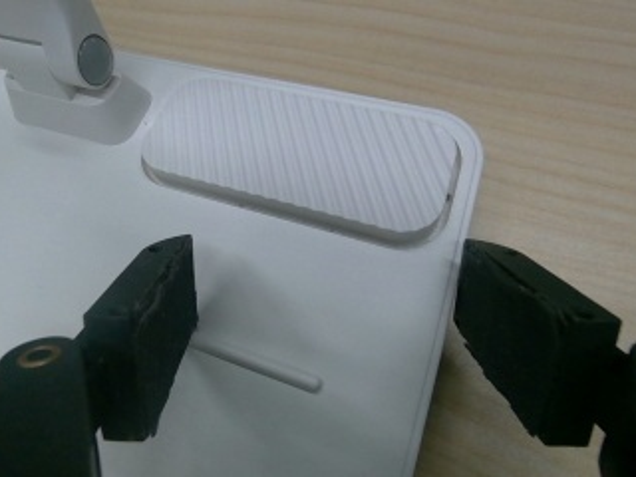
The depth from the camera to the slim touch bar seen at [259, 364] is 0.087 metres.
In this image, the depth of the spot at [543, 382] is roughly 0.067 metres.
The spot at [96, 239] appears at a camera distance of 0.103 metres.
